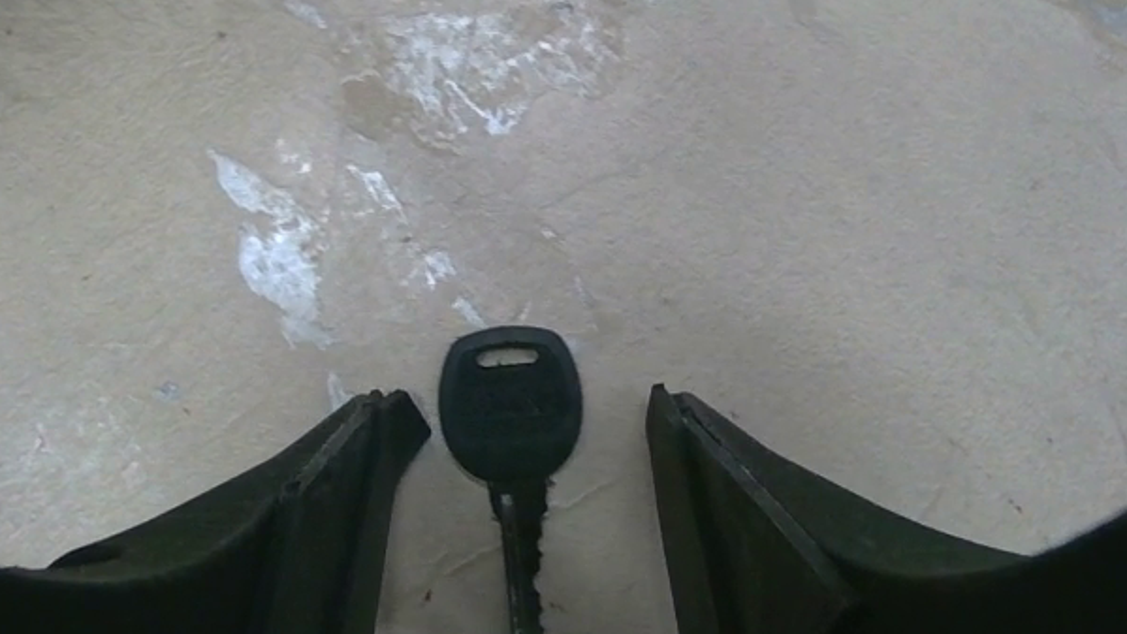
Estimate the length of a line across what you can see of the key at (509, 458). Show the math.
Real span ≈ 5.6 cm
Edges: (509, 328), (509, 629)
Apparent span = 629 − 328 = 301 px
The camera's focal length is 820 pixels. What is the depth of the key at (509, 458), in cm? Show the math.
Depth = focal length × real span / apparent span = 820 × 5.6 / 301 = 15.3 cm
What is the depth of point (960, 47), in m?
0.17
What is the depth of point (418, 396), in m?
0.15
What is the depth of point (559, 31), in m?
0.16
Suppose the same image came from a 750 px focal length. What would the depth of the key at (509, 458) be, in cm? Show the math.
Depth = focal length × real span / apparent span = 750 × 5.6 / 301 = 14.0 cm
